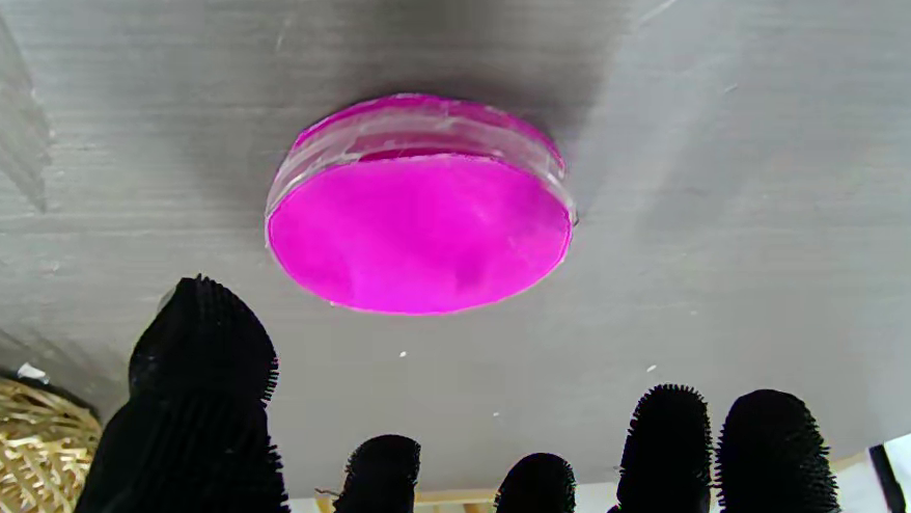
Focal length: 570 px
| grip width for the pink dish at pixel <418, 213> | 0.084 m |
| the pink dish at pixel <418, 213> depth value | 0.156 m |
